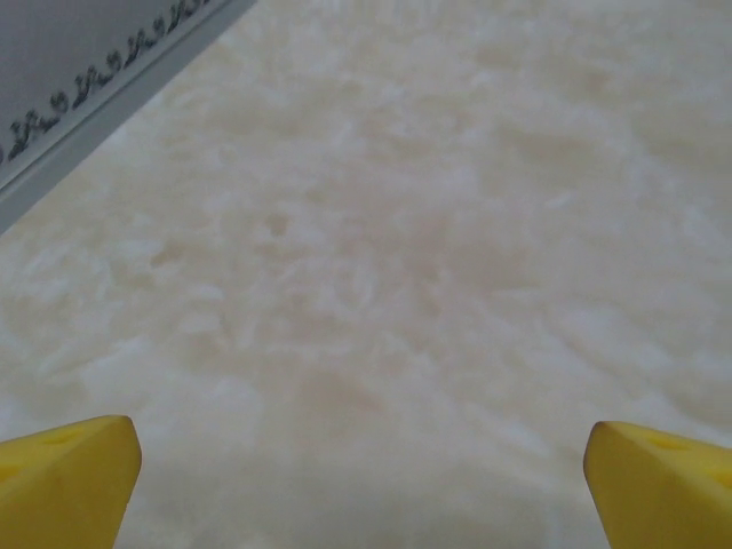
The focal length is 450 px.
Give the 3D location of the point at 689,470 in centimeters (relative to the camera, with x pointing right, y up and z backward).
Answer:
(5.2, -3.0, -7.0)

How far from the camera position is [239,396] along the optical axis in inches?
6.16

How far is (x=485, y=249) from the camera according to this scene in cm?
19.8

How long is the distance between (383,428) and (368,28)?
0.28 metres

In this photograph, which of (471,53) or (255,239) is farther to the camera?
(471,53)

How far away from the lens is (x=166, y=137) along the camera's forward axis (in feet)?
0.78

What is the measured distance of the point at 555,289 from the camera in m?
0.19

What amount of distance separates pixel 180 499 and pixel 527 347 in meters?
0.13

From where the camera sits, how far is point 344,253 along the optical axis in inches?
7.67

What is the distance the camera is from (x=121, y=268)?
0.19 metres

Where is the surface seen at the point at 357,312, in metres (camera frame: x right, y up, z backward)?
(0.000, -0.014, -0.178)

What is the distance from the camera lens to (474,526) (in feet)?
0.44

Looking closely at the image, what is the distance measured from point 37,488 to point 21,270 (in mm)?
154

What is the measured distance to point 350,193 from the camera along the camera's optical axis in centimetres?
21.6

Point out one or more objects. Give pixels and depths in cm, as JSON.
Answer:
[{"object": "wall rail", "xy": [104, 87], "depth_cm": 33.8}]

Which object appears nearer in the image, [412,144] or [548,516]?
[548,516]

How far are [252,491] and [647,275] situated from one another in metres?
0.18

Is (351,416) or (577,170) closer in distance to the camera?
(351,416)
